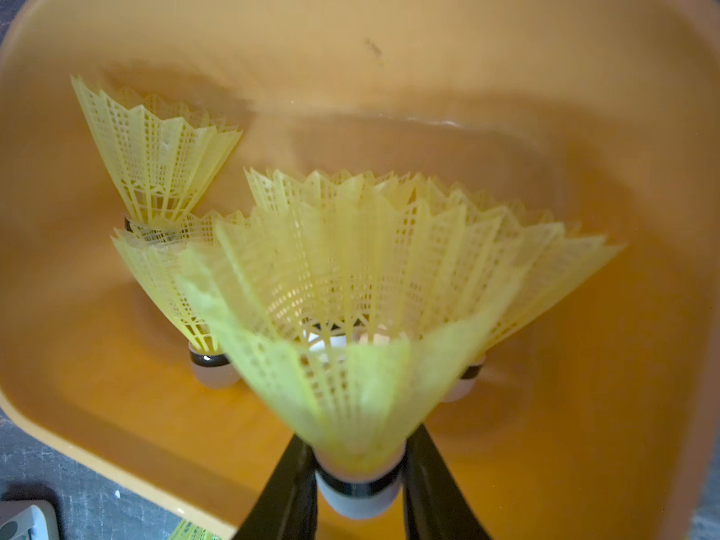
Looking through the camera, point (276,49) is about 11.9 centimetres away.
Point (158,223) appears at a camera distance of 14.8 centimetres.
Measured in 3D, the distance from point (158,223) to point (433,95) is 13.9 centimetres.
